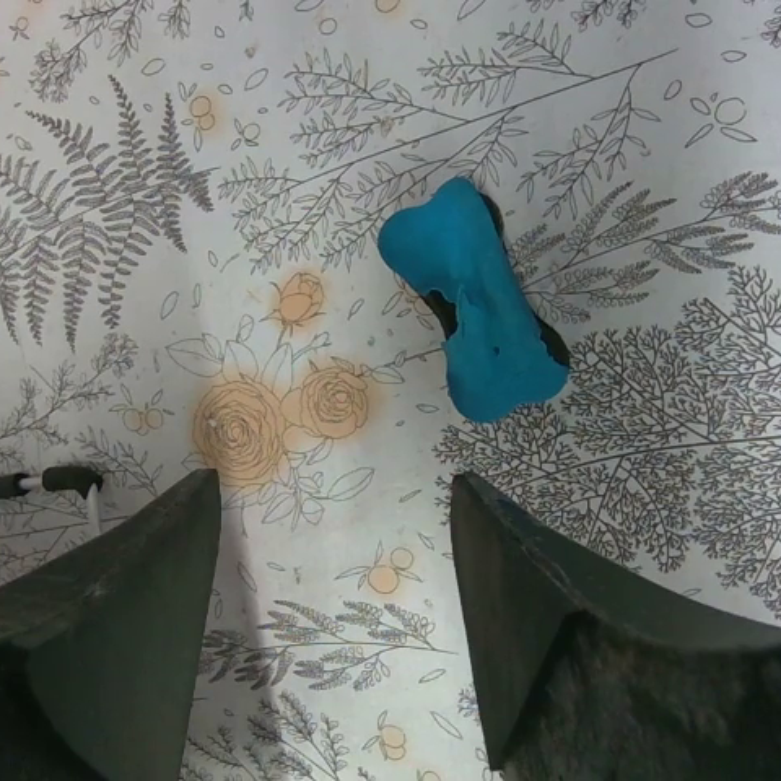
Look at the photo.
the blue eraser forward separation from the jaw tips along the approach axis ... 77 mm.
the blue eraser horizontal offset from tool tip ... 42 mm to the right.
